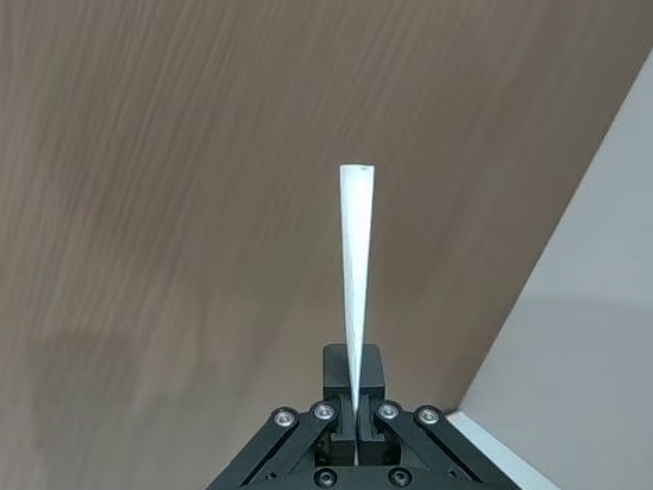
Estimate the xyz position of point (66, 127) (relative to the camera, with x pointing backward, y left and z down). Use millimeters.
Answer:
(-217, 104, -47)

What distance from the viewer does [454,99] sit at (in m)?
0.377

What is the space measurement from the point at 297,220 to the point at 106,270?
0.119 metres

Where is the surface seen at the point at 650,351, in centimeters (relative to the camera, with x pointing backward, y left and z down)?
(-59.7, -35.7, 11.7)

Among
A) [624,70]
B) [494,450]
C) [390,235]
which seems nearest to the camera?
[390,235]

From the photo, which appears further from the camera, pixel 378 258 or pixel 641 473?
pixel 641 473

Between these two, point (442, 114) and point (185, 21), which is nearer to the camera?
point (185, 21)

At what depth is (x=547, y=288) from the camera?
67.1 centimetres

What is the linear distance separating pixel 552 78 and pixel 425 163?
146 mm

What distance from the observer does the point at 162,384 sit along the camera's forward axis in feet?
1.151

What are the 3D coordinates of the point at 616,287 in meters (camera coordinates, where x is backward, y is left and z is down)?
(-0.619, -0.330, 0.048)

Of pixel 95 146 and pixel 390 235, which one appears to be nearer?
pixel 95 146

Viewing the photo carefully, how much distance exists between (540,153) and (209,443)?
15.40 inches

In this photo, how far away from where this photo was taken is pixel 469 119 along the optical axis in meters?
0.402

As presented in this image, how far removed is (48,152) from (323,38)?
0.141 metres

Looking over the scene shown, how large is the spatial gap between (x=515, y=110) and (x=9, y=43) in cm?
36.4

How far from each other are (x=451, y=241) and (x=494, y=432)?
1.142 feet

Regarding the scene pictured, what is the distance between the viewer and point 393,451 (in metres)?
0.149

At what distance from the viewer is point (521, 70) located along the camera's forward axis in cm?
41.0

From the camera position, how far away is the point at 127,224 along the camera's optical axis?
26.4cm

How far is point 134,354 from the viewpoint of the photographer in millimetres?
318

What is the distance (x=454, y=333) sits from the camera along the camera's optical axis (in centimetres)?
63.8

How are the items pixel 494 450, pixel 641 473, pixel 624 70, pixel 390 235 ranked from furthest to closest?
pixel 494 450 → pixel 641 473 → pixel 624 70 → pixel 390 235
